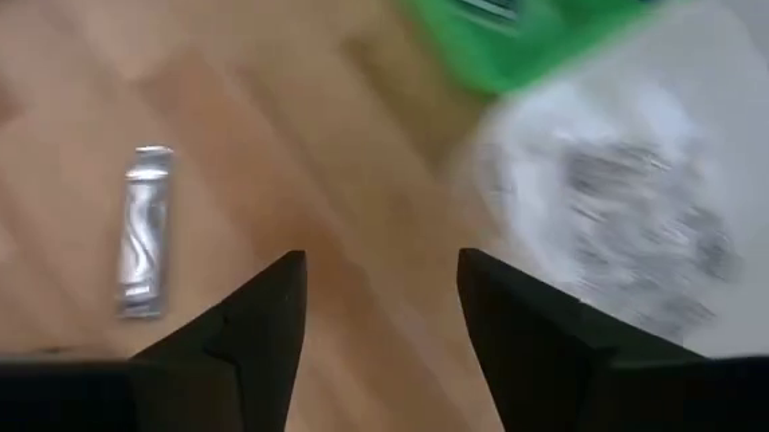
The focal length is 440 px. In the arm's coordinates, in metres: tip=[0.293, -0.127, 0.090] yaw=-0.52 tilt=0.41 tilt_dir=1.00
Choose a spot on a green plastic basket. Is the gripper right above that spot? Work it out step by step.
Green plastic basket: pixel (576, 11)
Going straight down, the gripper lands at: (363, 239)
Error right in the picture ≈ 0.105 m
Error up in the picture ≈ 0.113 m
Picture right, in the arm's axes = (cos(yaw), sin(yaw)) = (cos(-0.52), sin(-0.52)) = (0.868, -0.497)
Picture up, in the arm's axes = (-sin(yaw), cos(yaw)) = (0.497, 0.868)
Move = error right × picture right + error up × picture up = 0.105 × (0.868, -0.497) + 0.113 × (0.497, 0.868) = (0.147, 0.046) m
New position = tip + move = (0.293, -0.127) + (0.147, 0.046) = (0.440, -0.081) m
Distance to move = √(0.147² + 0.046²) = 0.154 m
Lined up (within 0.02 m)? 0.154 ≥ 0.02, so no
